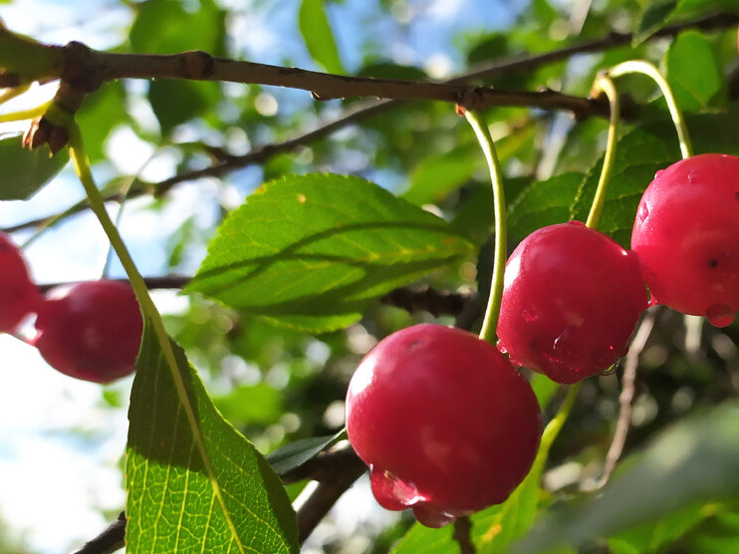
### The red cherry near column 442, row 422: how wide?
1.9 cm

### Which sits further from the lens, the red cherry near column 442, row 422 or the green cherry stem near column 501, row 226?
the green cherry stem

